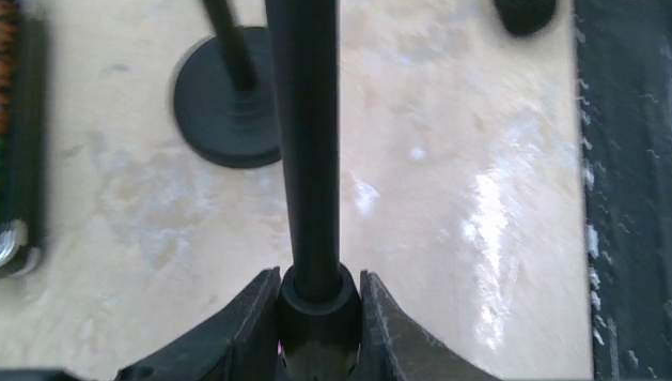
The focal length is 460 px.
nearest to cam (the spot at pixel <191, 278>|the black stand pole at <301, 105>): the black stand pole at <301, 105>
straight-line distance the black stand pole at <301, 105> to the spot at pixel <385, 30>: 292 millimeters
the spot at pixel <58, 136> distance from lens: 325 millimeters
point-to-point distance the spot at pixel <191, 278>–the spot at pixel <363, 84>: 177 millimeters
